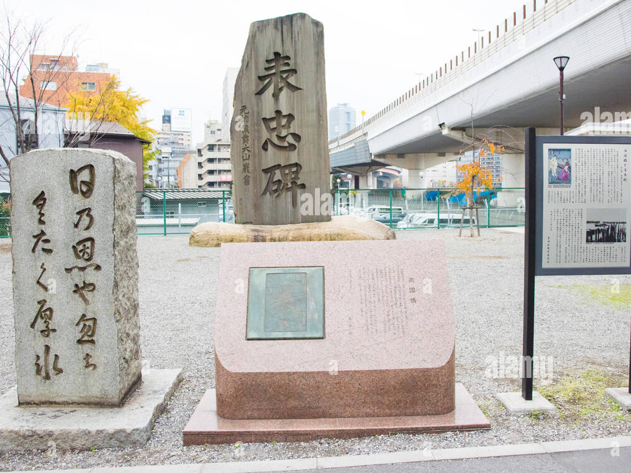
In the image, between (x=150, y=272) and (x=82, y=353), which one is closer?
(x=82, y=353)

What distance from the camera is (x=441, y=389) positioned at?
384 cm

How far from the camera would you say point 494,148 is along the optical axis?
62.7 feet

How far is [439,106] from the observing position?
25.3 m

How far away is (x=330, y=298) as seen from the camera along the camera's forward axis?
4040 millimetres

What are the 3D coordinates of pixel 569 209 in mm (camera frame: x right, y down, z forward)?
(2068, -216, 4149)

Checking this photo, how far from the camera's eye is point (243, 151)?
8362 millimetres

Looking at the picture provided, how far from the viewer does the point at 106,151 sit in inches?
161

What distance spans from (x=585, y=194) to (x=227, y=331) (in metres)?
3.06

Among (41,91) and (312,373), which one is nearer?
(312,373)

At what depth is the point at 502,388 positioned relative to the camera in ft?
15.4

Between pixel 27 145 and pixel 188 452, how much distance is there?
14957 millimetres

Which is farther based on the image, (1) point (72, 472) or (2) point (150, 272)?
(2) point (150, 272)

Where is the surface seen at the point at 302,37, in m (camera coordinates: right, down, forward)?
(-0.19, -3.08, 8.04)

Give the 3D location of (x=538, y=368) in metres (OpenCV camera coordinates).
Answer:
(2.27, 1.34, 5.22)

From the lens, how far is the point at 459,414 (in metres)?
3.92

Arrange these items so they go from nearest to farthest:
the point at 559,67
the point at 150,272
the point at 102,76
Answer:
the point at 150,272 → the point at 559,67 → the point at 102,76

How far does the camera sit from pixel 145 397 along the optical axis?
427 cm

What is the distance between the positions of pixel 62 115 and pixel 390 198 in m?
16.9

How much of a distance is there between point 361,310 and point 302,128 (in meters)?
4.80

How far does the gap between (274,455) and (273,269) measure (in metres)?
1.38

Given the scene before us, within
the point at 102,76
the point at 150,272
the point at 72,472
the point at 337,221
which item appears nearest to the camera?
the point at 72,472

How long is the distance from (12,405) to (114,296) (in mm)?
1174
